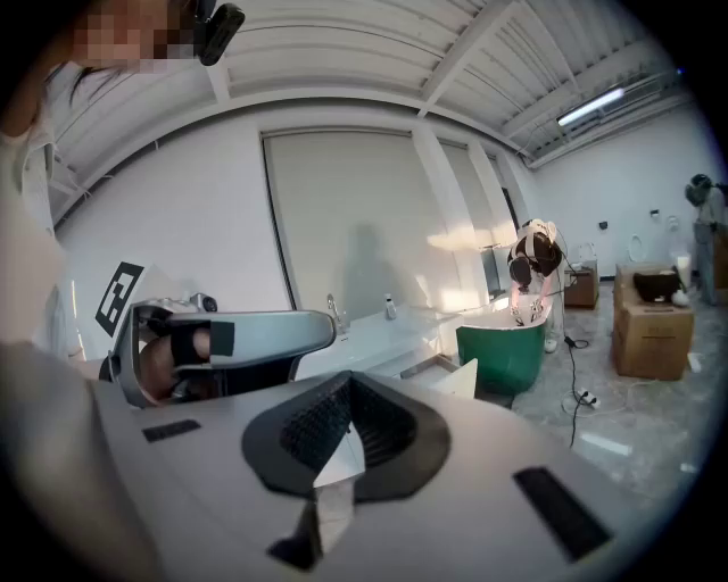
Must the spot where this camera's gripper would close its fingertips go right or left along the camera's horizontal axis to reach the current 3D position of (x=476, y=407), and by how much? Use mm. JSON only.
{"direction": "right", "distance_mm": 57}

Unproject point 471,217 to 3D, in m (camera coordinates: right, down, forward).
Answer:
(1.275, -0.809, 1.650)

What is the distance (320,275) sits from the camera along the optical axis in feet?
3.827

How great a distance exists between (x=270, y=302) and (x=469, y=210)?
84.15 inches

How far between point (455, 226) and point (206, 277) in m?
1.992

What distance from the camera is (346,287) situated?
1.214 meters

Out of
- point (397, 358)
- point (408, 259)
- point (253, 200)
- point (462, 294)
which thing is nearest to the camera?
point (397, 358)

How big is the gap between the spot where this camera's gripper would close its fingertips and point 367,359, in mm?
504

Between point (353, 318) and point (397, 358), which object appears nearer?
point (397, 358)

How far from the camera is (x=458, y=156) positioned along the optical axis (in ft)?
5.549

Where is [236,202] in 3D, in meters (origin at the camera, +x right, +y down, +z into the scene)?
(-0.777, -0.551, 0.890)

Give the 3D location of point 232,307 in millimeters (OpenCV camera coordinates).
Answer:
(-741, 107, 881)

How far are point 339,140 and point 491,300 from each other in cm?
218.0

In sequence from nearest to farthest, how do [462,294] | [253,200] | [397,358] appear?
1. [397,358]
2. [253,200]
3. [462,294]

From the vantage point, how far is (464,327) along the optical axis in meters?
0.821

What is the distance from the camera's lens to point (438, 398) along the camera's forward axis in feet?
0.225

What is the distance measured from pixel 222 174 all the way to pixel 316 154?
755 millimetres

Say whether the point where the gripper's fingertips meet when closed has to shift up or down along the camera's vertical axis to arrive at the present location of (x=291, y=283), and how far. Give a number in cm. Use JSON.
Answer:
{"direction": "up", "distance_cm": 9.1}

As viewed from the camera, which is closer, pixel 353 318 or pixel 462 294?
pixel 353 318

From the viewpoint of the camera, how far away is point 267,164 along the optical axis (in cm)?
108.0

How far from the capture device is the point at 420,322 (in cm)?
85.5

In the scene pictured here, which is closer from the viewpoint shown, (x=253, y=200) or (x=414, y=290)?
(x=253, y=200)

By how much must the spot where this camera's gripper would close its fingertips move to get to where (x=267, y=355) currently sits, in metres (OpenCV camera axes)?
(-0.042, -0.017, -0.022)

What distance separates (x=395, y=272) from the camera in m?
1.330

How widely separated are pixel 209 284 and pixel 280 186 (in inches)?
33.10

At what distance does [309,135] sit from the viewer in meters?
1.181

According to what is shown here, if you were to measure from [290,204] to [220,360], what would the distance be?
4.288 feet
